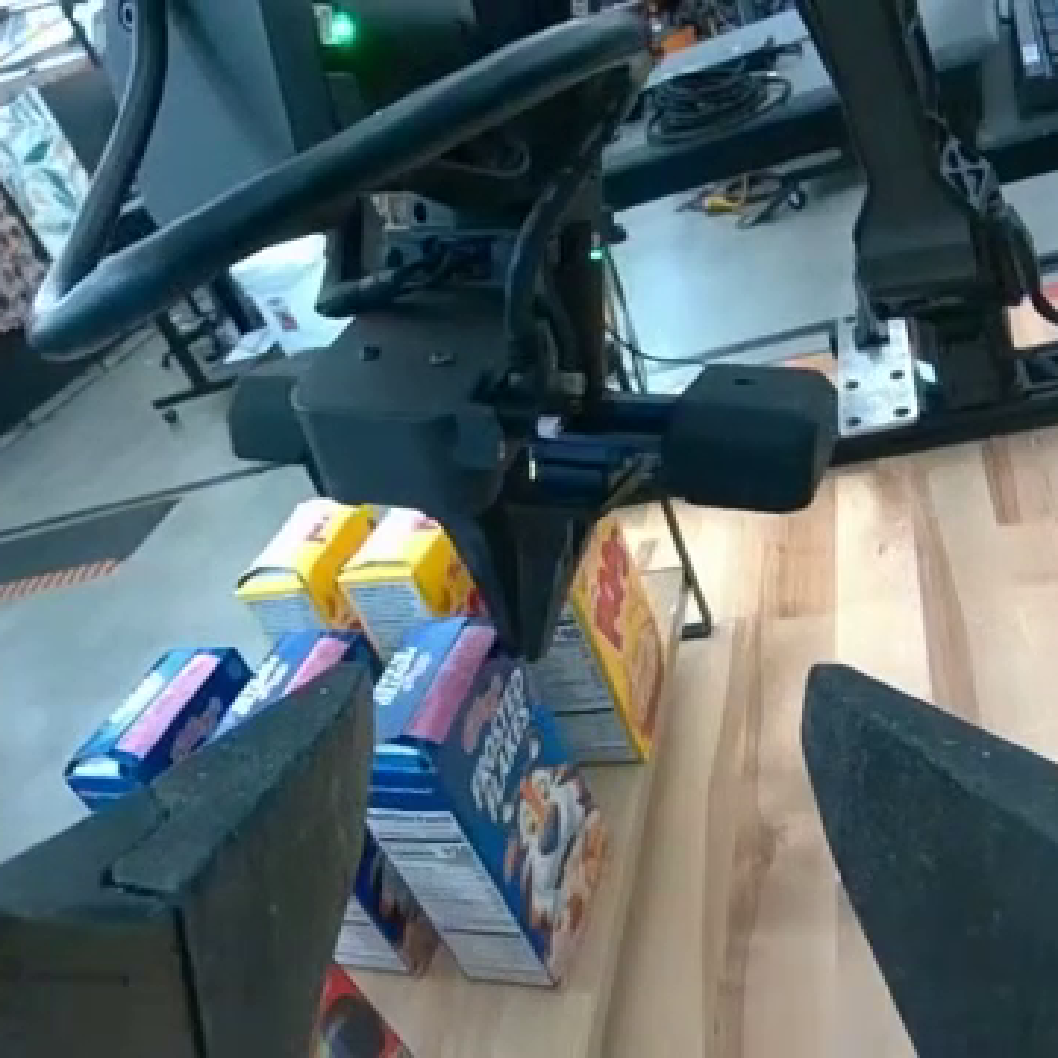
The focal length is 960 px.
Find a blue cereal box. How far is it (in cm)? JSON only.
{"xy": [486, 827], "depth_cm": 31.1}
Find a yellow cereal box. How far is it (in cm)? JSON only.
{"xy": [292, 583], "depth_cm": 42.6}
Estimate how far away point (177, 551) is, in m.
3.272
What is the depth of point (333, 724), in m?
0.087
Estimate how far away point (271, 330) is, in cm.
440.2
